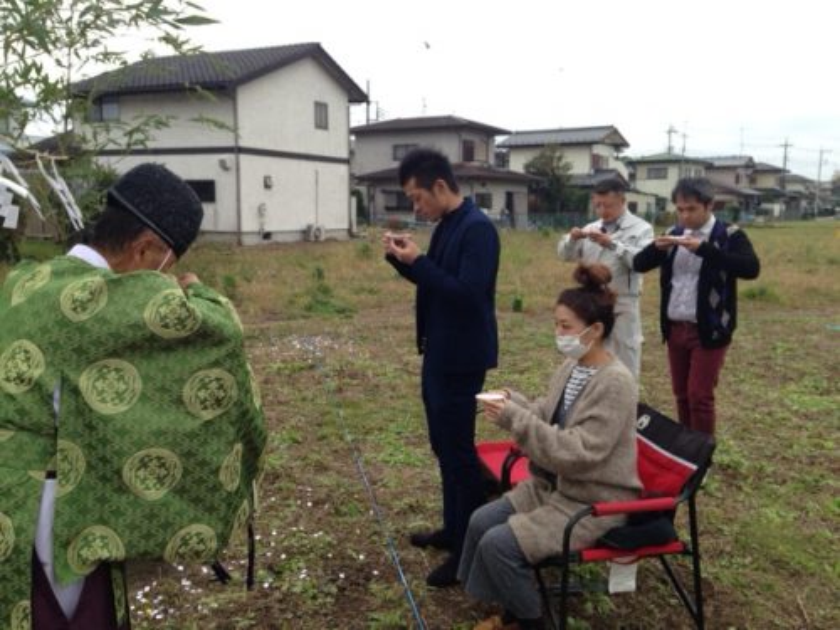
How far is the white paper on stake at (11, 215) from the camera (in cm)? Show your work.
Endpoints: (10, 204), (10, 229)
Physical size ≈ 8.3 cm
Size in the image = 229 − 204 = 25 px
Focal length ≈ 720 px
Depth = focal length × physical size ÷ size in the image = 720 × 8.3 ÷ 25 = 239.0 cm
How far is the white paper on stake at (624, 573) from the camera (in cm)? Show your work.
Endpoints: (623, 556), (623, 593)
Physical size ≈ 15.4 cm
Size in the image = 593 − 556 = 37 px
Depth = focal length × physical size ÷ size in the image = 720 × 15.4 ÷ 37 = 299.7 cm
